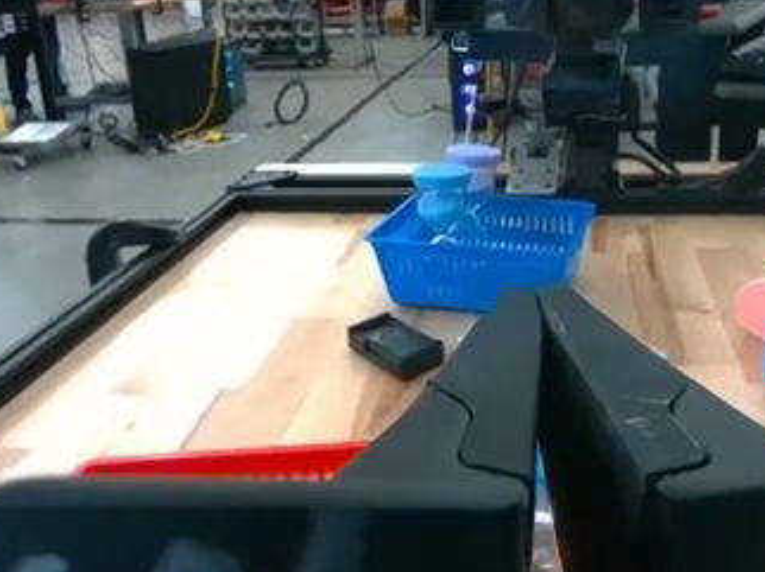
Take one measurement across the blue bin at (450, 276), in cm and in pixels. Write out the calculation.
True size ~ 14.6 cm
Edges: (376, 253), (578, 253)
Size in the image = 578 - 376 = 202 px
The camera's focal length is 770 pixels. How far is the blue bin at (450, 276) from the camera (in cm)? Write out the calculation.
Distance = focal length * true size / size in the image = 770 * 14.6 / 202 = 55.7 cm
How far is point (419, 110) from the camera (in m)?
4.753
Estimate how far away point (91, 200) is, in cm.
352.0
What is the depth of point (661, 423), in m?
0.066
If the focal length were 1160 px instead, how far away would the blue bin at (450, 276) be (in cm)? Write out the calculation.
Distance = focal length * true size / size in the image = 1160 * 14.6 / 202 = 83.8 cm
